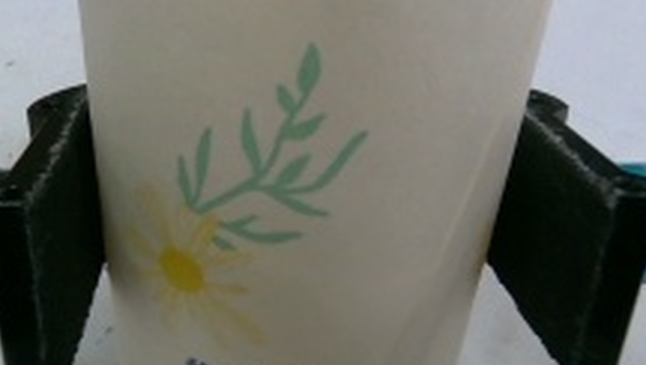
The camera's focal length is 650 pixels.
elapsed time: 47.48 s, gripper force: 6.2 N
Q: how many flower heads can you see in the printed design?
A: one
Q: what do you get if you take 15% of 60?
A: 15% of 60 is 9.
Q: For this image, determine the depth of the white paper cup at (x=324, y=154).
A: Around 0.068 m.
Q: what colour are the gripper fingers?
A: black
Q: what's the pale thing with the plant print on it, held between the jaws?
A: a paper cup
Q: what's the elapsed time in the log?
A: 47.48 s
